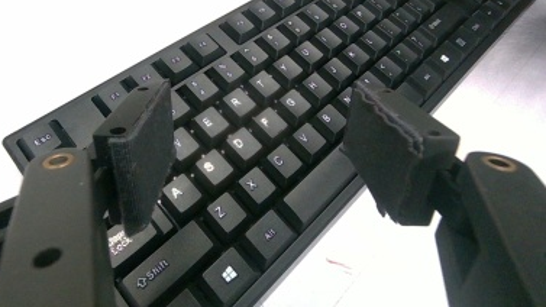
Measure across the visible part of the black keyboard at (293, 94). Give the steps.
True span: about 13.1 cm
Endpoints: (243, 6), (352, 199)
Span in pixels = sqrt((352 - 243)^2 + (199 - 6)^2) = 222 px
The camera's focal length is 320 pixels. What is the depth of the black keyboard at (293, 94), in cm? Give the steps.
Depth = focal length * true span / span in pixels = 320 * 13.1 / 222 = 18.9 cm
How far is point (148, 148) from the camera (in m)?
0.088
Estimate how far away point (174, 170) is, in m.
0.147
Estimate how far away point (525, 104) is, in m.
0.218
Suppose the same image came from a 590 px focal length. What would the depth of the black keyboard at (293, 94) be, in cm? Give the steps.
Depth = focal length * true span / span in pixels = 590 * 13.1 / 222 = 34.8 cm
